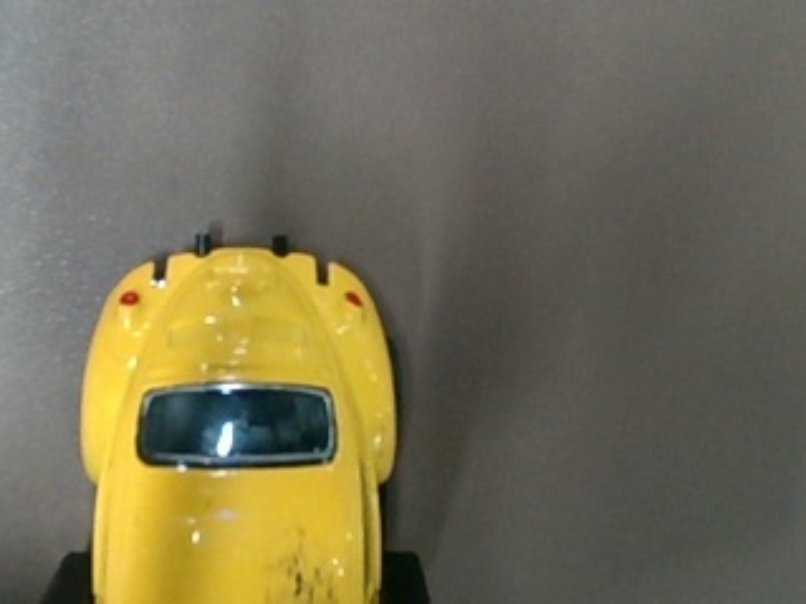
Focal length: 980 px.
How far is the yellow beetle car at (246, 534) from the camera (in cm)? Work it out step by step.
Real size: about 3.9 cm
Edge pixels: (94, 534), (380, 534)
Size in the image = 380 - 94 = 286 px
Distance = focal length * real size / size in the image = 980 * 3.9 / 286 = 13.4 cm
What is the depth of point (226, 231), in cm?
15.5
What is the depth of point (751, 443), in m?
0.166
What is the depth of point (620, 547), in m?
0.166
